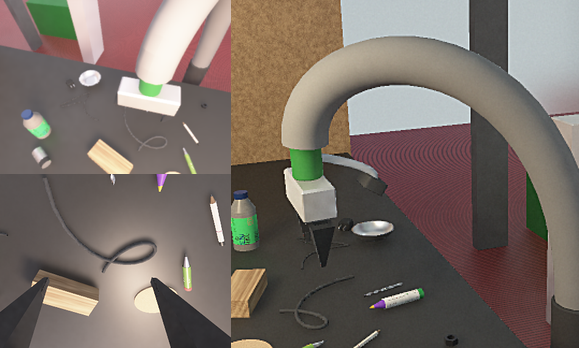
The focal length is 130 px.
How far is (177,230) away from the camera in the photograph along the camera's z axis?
22.3cm

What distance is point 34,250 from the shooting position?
0.740 ft

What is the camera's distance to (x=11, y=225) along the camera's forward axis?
19.4 centimetres

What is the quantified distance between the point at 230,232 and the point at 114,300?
24.2 centimetres

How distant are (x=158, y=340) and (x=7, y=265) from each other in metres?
0.47

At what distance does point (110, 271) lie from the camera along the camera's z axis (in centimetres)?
26.7

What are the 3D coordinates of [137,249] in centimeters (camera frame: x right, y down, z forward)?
(3.4, -2.1, 23.9)

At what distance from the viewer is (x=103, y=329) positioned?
40.0 cm

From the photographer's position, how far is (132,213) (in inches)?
7.92

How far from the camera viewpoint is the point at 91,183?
0.17 m

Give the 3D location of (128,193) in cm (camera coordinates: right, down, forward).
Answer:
(1.7, -9.2, 18.4)

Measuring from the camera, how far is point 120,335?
0.42 m

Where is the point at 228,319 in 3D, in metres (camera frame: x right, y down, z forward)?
(0.276, 0.145, 0.386)

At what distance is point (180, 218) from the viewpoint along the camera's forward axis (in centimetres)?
21.2
